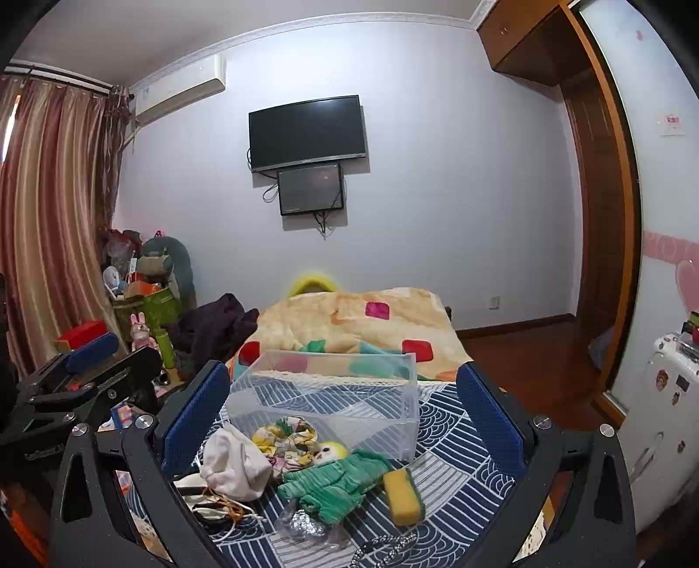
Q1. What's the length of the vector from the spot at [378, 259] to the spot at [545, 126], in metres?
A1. ~1.73m

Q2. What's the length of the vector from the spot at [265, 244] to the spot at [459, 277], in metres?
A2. ~1.30m

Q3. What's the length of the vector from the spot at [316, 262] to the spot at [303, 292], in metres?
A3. ~0.21m

